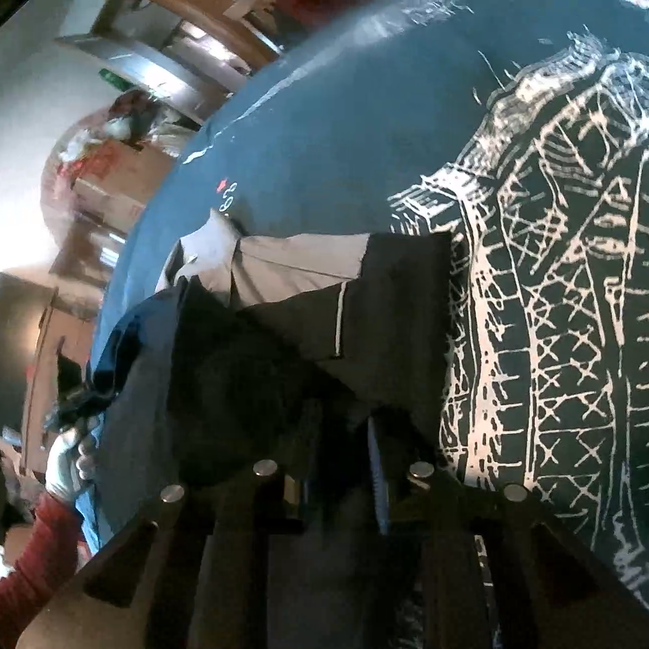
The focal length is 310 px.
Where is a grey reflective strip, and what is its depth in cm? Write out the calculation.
Location: (339, 318)
Opposite edges: (336, 356), (343, 282)
Span in the image = √((343 − 336)² + (356 − 282)²) = 74 px
Actual span ≈ 3.6 cm
Distance = focal length × actual span / span in the image = 310 × 3.6 / 74 = 15.1 cm
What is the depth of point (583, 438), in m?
0.073
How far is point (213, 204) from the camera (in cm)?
35.7
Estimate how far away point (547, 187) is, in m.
0.096
